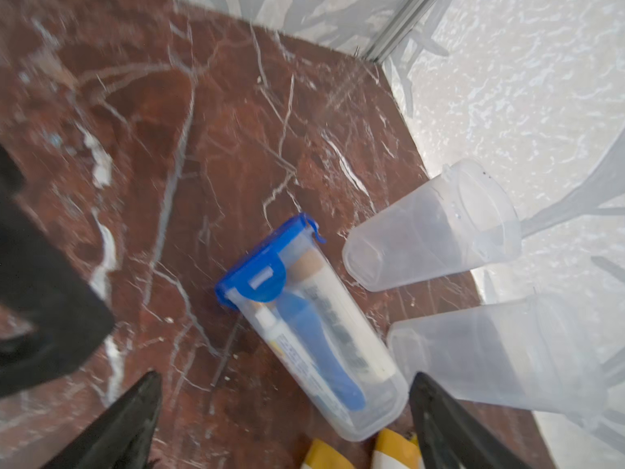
The forward offset of the kit at pixel x=323, y=361 from the gripper's fingertips along the gripper's pointing direction is 7 centimeters.
Taken left-right from the claw, the kit at pixel x=323, y=361 is located 3 centimeters right.
